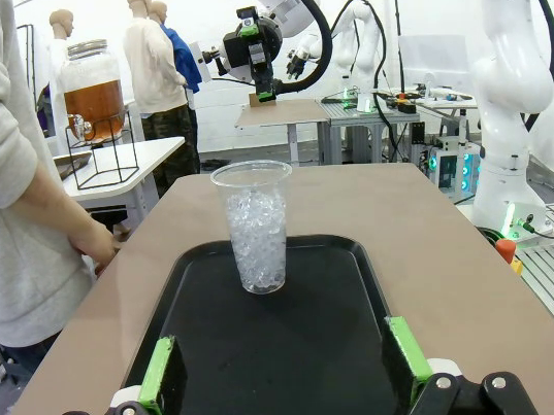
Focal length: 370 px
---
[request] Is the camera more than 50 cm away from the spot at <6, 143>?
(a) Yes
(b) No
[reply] b
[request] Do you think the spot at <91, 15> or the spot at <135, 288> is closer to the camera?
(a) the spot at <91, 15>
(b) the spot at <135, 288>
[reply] b
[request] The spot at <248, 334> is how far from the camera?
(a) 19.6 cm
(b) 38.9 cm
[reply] b
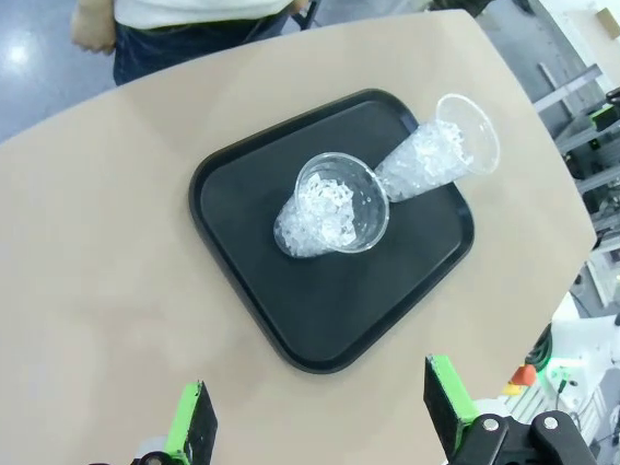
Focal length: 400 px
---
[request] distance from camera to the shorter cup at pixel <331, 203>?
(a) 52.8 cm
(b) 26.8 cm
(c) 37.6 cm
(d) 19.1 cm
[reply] c
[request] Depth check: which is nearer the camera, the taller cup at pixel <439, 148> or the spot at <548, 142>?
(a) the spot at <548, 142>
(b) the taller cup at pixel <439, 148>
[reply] b
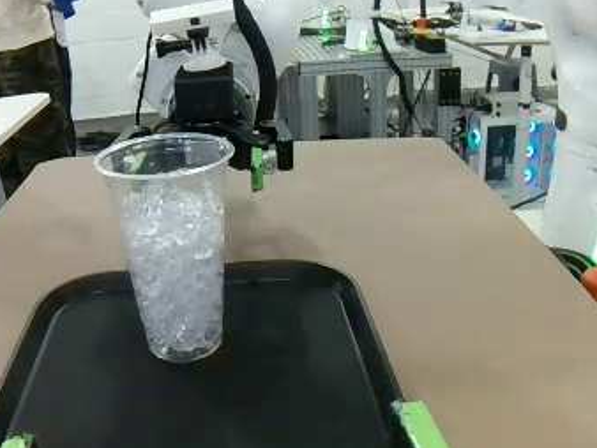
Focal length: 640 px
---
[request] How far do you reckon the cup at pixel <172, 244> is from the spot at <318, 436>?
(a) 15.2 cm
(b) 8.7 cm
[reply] a
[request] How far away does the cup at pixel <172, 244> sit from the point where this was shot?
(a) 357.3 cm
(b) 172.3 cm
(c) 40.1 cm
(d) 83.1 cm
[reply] c
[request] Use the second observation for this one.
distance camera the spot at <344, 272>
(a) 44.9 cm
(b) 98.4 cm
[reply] a
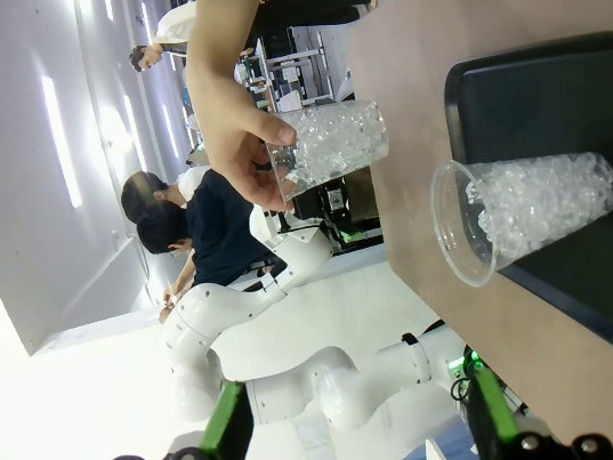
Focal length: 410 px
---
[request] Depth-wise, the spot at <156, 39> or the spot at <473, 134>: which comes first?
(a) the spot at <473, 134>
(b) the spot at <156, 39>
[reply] a
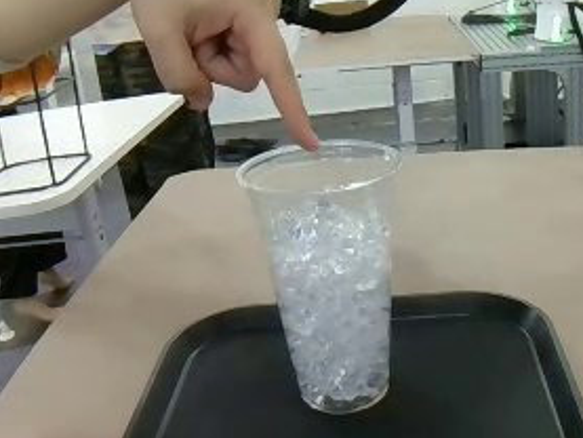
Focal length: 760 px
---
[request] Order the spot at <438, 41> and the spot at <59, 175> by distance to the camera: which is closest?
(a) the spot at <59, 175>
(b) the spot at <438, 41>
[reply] a
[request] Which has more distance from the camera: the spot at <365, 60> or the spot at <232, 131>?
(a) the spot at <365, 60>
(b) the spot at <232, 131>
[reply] b
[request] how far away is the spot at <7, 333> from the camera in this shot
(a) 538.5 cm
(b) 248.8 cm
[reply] b
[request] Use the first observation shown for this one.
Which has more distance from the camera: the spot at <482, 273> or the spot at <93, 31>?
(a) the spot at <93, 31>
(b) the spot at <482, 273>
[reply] a
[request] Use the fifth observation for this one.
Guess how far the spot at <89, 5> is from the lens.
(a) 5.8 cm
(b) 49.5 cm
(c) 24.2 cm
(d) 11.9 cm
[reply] b
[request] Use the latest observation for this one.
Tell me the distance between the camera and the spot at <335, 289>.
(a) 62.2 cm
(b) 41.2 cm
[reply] b
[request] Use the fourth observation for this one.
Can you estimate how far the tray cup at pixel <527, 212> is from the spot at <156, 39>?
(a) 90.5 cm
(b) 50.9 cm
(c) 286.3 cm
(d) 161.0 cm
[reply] c
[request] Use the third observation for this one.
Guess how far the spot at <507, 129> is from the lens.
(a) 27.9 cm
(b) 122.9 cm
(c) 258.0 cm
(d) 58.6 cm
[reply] c
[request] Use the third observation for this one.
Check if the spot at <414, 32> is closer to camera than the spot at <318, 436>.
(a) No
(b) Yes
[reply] a
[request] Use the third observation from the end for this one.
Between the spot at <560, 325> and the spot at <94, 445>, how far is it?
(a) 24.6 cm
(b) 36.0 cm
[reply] b
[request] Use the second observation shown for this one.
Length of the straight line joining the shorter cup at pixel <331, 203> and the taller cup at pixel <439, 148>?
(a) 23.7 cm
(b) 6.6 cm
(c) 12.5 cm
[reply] c
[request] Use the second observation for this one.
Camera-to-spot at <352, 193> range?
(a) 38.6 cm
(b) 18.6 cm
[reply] a
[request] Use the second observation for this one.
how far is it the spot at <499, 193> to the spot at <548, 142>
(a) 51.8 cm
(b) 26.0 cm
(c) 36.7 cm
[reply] b
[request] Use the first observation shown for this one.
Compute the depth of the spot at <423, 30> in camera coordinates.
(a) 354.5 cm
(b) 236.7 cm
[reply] a
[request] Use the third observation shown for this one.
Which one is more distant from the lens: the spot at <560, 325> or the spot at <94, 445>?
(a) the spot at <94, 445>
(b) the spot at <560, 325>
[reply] b
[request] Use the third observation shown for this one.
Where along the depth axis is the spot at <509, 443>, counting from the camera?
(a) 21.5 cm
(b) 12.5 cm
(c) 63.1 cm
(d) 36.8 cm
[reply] d
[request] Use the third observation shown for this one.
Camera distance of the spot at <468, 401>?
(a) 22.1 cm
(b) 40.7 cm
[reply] b
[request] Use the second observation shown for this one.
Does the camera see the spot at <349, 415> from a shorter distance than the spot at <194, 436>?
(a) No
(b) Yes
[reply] a
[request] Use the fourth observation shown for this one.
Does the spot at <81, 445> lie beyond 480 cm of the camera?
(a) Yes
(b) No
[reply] b
